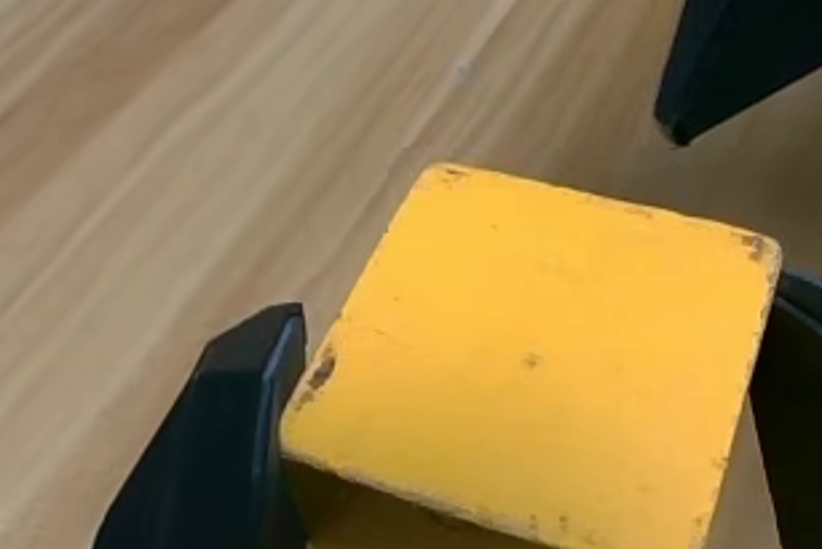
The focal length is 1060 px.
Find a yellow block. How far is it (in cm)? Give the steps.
Position in the image: (510, 421)
Opposite edges: (322, 347), (721, 480)
Span in the image = √((721 - 322)² + (480 - 347)²) = 421 px
True span ≈ 4.1 cm
Depth = focal length · true span / span in the image = 1060 · 4.1 / 421 = 10.3 cm
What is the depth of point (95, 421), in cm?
24.0
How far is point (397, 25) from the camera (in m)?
0.327
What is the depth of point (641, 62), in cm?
31.8
